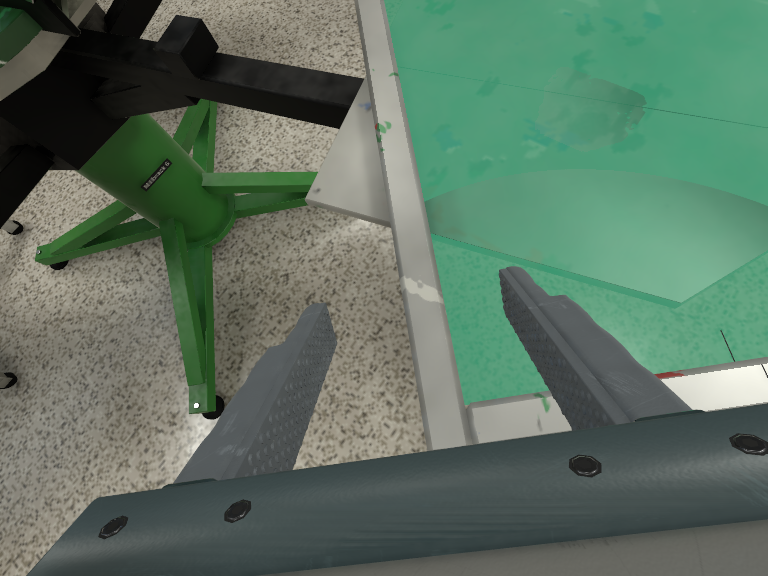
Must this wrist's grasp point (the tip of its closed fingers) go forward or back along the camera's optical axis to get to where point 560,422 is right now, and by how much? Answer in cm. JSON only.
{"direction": "forward", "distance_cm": 10.7}

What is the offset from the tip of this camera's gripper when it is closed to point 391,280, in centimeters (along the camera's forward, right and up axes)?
(121.9, 1.0, 3.6)

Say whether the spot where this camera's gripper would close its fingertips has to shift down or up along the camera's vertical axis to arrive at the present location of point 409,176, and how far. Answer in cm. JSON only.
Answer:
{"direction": "up", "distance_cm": 12.1}

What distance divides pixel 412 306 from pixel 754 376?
0.848 feet

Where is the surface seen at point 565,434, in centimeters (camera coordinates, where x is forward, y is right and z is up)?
(7.2, 3.2, -2.6)

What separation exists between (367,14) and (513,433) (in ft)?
1.60

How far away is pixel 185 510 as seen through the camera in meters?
0.07

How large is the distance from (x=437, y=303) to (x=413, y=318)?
0.081ft

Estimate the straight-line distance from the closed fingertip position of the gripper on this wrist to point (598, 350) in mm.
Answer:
104

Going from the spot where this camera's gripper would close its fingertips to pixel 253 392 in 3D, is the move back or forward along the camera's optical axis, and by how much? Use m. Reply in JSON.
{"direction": "back", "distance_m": 0.074}

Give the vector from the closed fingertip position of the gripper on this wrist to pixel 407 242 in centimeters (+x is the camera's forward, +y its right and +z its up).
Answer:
(17.9, 0.7, 5.3)

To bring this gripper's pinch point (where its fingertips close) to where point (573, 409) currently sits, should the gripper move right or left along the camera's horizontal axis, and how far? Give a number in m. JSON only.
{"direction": "right", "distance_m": 0.038}

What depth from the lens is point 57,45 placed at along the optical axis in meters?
0.69

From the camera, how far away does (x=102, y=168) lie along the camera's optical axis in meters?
1.07

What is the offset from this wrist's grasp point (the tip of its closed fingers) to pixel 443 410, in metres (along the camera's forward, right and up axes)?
(0.125, 0.032, -0.088)

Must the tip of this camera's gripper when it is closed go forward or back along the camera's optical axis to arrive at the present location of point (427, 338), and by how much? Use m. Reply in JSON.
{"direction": "forward", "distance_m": 0.146}

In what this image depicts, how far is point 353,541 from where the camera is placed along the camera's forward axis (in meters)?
0.06

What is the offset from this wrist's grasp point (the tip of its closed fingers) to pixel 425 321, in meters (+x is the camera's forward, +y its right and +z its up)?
(0.151, 0.021, -0.019)

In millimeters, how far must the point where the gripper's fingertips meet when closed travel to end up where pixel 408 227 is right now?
196

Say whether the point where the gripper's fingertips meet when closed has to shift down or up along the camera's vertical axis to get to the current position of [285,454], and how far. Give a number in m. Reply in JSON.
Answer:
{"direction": "down", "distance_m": 0.041}
